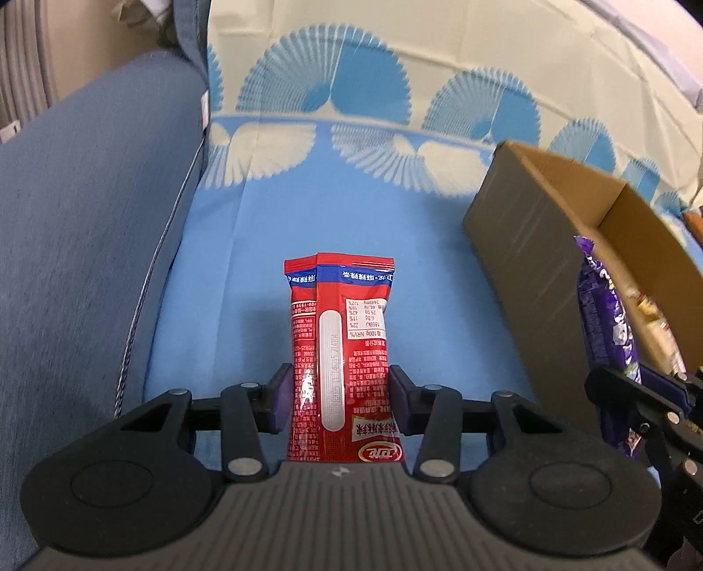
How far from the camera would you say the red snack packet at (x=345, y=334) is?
About 14.9 cm

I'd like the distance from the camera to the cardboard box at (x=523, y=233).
About 27.4 cm

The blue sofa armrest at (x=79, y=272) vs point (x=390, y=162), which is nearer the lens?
The blue sofa armrest at (x=79, y=272)

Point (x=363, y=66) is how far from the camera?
About 41.0 cm

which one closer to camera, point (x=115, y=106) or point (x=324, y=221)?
Point (x=115, y=106)

